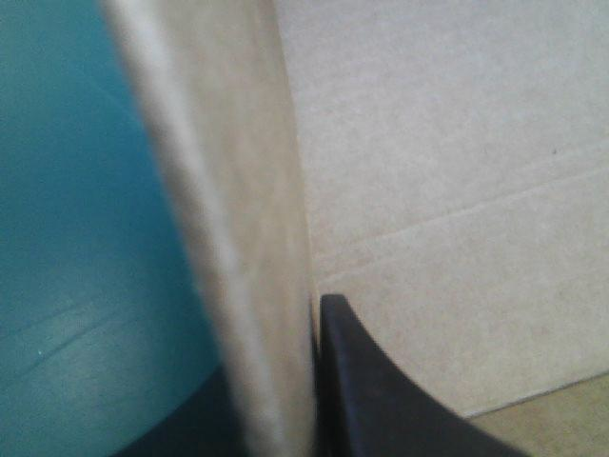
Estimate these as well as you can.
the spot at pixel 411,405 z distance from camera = 2.8 inches
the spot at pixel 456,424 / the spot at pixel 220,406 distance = 1.3 inches
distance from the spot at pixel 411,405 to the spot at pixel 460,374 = 6.2 inches
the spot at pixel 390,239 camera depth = 8.2 inches
